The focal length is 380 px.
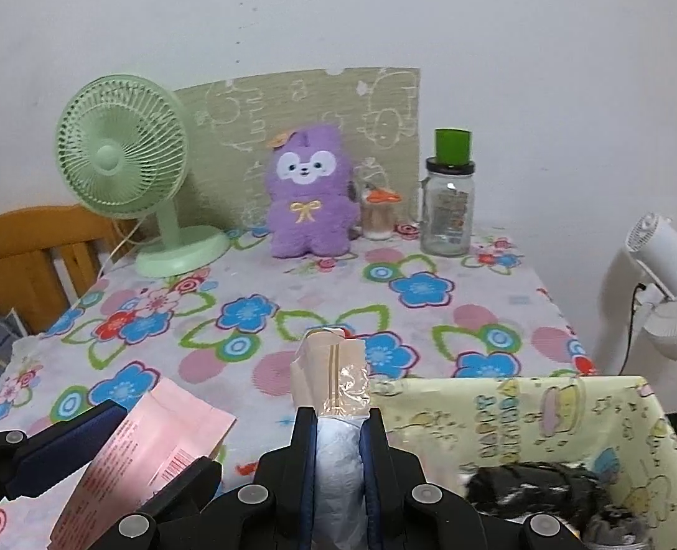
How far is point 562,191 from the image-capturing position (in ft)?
2.084

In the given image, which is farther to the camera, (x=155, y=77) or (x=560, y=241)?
(x=560, y=241)

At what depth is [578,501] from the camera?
0.519 feet

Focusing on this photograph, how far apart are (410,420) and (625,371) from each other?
1007mm

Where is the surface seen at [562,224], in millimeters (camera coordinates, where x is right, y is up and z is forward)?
(440, 111, 665)

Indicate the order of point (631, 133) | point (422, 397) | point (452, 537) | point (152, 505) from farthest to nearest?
point (631, 133), point (422, 397), point (152, 505), point (452, 537)

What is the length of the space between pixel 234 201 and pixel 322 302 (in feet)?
1.119

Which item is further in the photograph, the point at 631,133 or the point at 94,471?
the point at 631,133

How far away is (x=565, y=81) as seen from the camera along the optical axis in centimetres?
53.8

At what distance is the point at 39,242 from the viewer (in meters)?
0.718

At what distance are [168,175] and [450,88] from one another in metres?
0.466

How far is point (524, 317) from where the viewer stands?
1.379 feet

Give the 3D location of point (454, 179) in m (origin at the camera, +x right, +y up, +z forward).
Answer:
(0.161, 0.137, 0.511)

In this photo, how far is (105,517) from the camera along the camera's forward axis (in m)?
0.099

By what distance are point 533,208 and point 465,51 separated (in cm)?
31.5

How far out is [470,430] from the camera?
20.9 cm

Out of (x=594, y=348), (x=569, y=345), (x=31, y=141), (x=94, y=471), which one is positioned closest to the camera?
(x=94, y=471)

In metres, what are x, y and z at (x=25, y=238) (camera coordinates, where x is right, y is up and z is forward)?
(-0.767, 0.120, 0.714)

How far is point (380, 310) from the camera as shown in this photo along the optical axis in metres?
0.448

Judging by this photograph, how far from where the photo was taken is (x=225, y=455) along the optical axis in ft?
0.899

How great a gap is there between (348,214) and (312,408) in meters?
0.490

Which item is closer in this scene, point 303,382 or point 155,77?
point 303,382

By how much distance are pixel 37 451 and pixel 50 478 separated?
1.3 centimetres
